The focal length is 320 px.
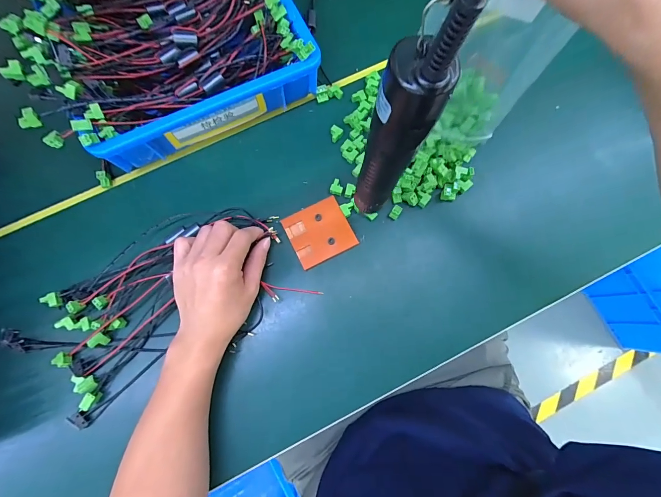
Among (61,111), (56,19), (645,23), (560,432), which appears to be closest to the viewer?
(645,23)

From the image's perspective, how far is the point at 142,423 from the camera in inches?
13.09

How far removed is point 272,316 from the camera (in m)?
0.398

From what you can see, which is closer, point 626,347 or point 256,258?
point 256,258

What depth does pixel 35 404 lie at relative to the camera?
0.375 meters

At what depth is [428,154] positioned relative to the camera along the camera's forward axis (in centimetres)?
40.8

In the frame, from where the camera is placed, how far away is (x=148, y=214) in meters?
0.430

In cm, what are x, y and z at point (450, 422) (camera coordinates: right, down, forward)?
(14.4, 20.8, 38.7)

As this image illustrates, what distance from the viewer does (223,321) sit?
1.131 feet

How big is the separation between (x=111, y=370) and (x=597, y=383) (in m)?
1.287

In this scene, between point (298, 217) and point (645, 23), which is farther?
point (298, 217)

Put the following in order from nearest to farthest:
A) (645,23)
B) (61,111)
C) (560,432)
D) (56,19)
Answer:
(645,23), (61,111), (56,19), (560,432)

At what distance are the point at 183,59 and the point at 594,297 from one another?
1.276 metres

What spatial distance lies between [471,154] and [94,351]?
1.728 feet

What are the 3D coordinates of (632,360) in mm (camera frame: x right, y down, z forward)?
(961, 355, 1030)

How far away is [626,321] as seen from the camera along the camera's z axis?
1.001m

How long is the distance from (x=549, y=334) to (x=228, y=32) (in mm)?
1215

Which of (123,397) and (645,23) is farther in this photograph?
(123,397)

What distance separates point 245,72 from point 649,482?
0.528m

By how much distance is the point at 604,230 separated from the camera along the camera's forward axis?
0.400m

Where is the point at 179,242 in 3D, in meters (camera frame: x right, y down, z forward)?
(-0.172, -0.007, 0.370)

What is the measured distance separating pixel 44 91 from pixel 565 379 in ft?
4.576

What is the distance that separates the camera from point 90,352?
38.8 centimetres
